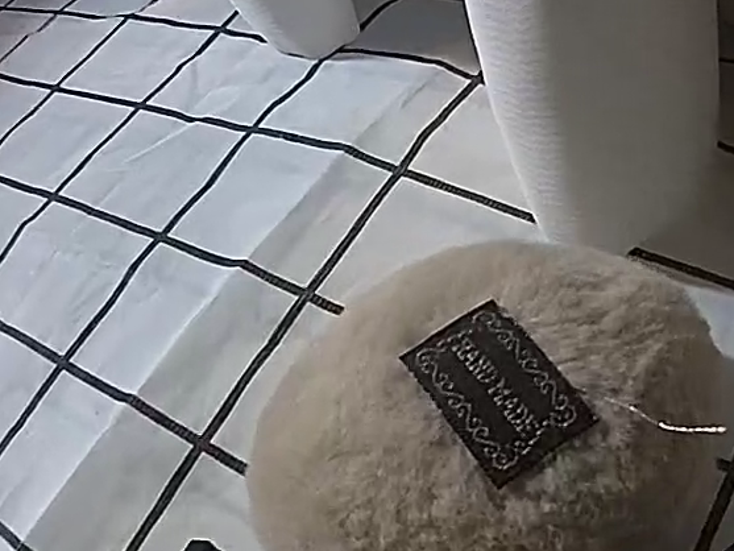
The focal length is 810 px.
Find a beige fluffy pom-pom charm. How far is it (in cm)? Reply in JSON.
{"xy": [484, 458], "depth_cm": 10.3}
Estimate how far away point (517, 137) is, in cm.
15.4
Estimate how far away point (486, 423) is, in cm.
10.6
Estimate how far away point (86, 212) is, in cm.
19.8
